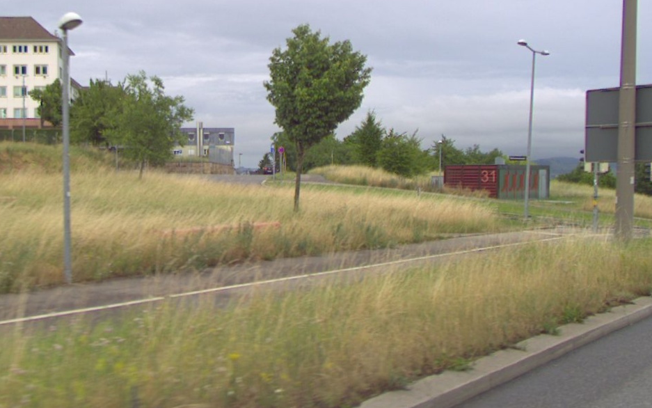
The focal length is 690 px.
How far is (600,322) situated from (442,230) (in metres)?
12.5

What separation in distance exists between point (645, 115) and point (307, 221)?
8.45 m

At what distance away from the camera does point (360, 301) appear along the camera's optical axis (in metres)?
7.54

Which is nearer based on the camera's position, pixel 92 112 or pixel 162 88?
pixel 162 88

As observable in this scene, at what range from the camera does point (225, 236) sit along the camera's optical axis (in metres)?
13.3

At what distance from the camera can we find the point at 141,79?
37.3m

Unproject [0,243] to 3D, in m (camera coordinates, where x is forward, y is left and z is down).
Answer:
(10.63, 5.33, 0.63)

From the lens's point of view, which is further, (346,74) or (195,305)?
(346,74)

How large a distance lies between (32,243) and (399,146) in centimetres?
6134

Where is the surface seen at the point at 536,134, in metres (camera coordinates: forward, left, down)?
(36.61, -10.06, -3.29)

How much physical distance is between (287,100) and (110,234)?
408 inches

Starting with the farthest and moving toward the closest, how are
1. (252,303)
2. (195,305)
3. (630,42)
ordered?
1. (630,42)
2. (252,303)
3. (195,305)

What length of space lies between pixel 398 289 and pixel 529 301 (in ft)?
5.94

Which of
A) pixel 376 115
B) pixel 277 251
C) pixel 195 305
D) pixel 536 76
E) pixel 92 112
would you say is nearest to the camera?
pixel 195 305

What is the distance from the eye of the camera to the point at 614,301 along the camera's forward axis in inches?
385

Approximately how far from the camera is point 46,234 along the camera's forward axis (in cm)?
1118

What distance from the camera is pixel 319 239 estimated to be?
1623 centimetres

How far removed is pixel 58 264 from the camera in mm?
10787

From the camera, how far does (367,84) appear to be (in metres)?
22.7

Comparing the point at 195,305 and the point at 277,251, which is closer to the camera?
the point at 195,305

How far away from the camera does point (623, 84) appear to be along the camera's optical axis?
18750mm

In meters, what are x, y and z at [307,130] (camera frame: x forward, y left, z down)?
(21.83, 0.62, -2.20)

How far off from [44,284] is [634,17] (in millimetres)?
15106
